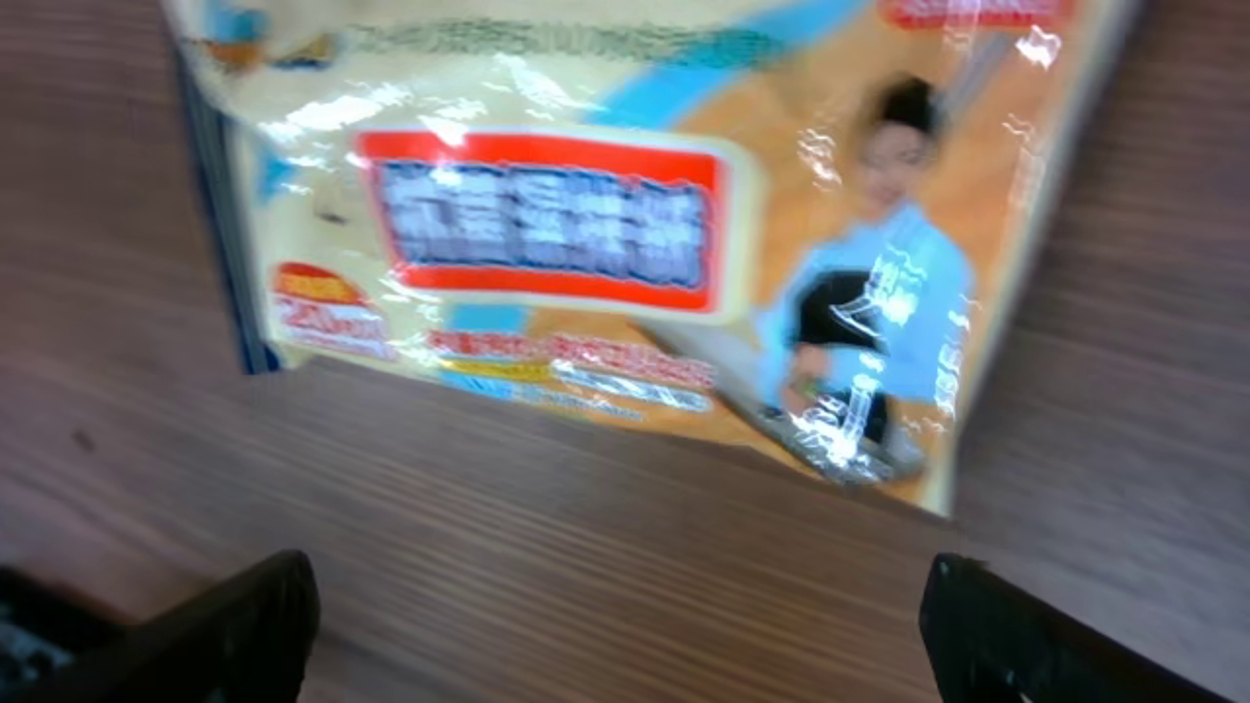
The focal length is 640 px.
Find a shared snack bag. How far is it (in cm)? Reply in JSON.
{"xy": [657, 215], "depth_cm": 13.7}
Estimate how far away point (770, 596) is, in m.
0.211
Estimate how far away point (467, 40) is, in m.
0.132
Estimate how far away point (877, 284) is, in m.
0.134
